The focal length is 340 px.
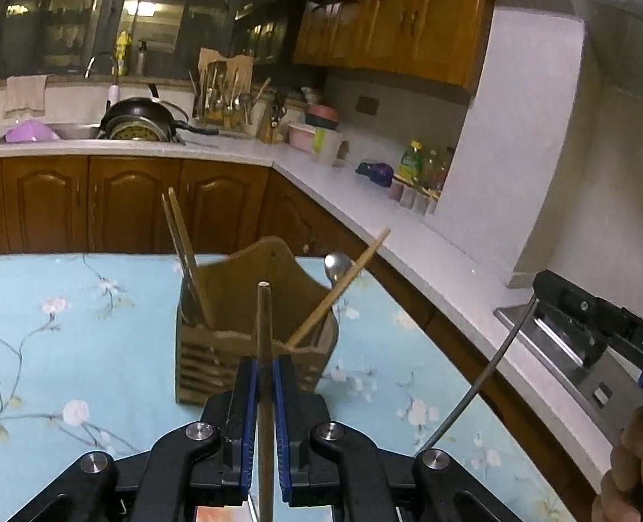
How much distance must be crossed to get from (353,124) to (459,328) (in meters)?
1.44

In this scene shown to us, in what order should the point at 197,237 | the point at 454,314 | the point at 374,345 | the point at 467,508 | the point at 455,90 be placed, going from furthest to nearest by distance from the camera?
the point at 197,237, the point at 455,90, the point at 454,314, the point at 374,345, the point at 467,508

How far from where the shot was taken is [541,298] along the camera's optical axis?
7.16 inches

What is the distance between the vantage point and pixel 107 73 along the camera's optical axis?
4.131ft

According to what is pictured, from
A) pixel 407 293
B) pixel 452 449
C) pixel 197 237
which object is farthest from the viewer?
pixel 197 237

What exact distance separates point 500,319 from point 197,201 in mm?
1116

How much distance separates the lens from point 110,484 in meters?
0.06

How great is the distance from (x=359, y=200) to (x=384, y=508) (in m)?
1.09

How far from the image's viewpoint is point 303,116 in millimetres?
1805

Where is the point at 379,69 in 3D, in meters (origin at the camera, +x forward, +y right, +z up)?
(1.167, 0.252, 0.732)

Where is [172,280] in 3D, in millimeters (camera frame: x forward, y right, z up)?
(519, -239, -30)

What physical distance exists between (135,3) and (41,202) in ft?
3.89

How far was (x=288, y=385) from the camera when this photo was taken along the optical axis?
0.10 metres

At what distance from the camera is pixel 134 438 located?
0.27m

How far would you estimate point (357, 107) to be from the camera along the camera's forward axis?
1730 mm

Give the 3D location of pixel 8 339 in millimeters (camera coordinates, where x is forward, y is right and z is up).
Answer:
(288, -386, -95)

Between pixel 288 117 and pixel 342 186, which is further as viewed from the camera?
pixel 288 117

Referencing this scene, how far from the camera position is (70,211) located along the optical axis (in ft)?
3.33

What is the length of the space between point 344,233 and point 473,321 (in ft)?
1.48

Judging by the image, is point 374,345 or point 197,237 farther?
point 197,237

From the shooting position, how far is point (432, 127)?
4.358ft

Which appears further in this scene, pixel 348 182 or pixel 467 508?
pixel 348 182

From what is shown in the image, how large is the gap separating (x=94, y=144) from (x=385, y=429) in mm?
1224
